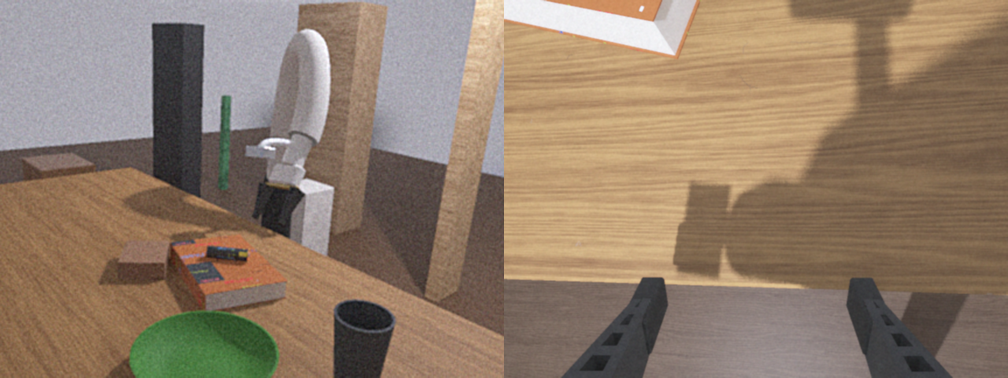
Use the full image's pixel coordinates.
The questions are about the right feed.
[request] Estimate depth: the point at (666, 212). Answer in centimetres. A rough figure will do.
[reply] 16 centimeters.
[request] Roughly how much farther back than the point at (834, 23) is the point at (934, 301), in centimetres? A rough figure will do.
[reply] 61 centimeters.
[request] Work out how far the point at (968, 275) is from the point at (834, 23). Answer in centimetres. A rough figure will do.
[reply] 14 centimeters.
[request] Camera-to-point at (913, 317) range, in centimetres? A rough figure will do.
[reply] 78 centimeters.
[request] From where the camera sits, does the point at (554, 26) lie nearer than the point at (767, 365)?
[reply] Yes.
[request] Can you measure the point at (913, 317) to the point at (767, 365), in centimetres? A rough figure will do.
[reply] 38 centimeters.
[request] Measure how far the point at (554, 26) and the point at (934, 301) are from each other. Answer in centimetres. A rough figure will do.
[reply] 89 centimeters.
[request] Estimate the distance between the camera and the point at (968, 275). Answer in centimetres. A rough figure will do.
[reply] 13 centimeters.
